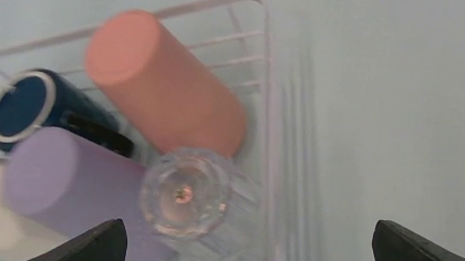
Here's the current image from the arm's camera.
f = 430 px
<question>If I poke the dark blue mug on its right side, will it slide toward the centre of the photo?</question>
<answer>no</answer>
<question>Swiping the dark blue mug away from the gripper: left or right, from the camera's view?</question>
<answer>left</answer>
<question>Where would you grab the lavender tumbler, its right or left side, to pull it in toward the middle of the image?</question>
<answer>right</answer>
